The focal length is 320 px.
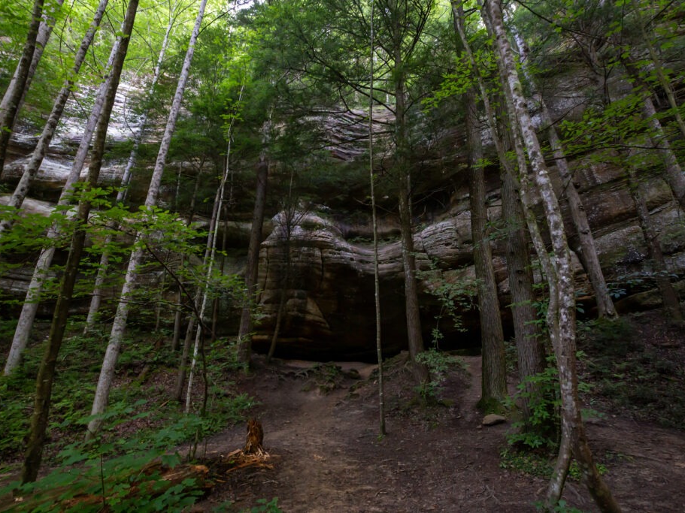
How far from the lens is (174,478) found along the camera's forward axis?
4.05 metres

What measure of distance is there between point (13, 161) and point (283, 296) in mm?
12452

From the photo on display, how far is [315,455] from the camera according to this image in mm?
5929

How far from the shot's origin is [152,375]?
983 centimetres

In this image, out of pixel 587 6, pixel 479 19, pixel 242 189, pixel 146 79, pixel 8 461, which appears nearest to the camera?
pixel 8 461

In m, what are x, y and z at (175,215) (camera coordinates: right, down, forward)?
(-1.92, -0.47, 3.73)

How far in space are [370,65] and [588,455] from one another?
909 centimetres

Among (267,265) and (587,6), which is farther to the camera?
(267,265)

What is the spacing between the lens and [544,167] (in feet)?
11.7

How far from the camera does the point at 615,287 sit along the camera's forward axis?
9588mm

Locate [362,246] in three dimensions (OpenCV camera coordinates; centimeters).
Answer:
(90, -42, 1395)

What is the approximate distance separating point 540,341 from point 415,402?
3.55m

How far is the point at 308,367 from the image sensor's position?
1259 cm

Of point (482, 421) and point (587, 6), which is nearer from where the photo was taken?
point (482, 421)

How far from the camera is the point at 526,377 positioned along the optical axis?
4382 millimetres

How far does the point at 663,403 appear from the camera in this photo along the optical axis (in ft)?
19.0

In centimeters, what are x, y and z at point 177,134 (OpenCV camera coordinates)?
(-534, -397, 1049)

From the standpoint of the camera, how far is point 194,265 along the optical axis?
4392 millimetres

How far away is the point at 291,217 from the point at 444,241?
6.15 m

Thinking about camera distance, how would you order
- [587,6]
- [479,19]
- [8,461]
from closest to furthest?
[8,461] < [587,6] < [479,19]

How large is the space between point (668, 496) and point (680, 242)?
9.51 metres

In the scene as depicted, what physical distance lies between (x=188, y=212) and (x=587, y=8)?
558 inches
